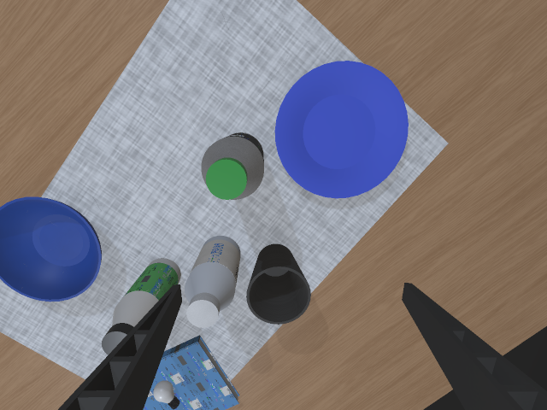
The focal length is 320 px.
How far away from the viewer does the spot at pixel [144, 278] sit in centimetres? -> 37.8
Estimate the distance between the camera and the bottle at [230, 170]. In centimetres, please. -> 23.1
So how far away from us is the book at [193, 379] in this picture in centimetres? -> 46.6
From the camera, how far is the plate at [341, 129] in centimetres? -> 39.2
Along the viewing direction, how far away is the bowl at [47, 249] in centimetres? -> 41.9
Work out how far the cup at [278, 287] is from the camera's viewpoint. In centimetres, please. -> 41.7
